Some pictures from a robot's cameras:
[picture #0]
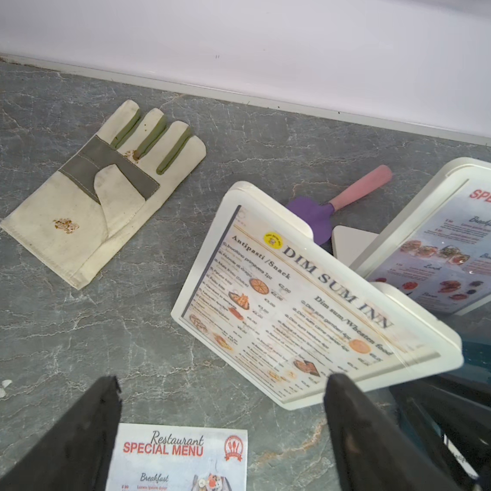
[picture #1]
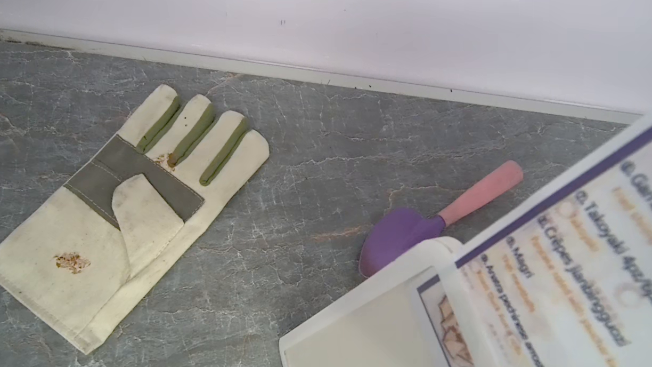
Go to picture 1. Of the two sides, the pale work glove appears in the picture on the left.
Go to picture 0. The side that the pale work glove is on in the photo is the left.
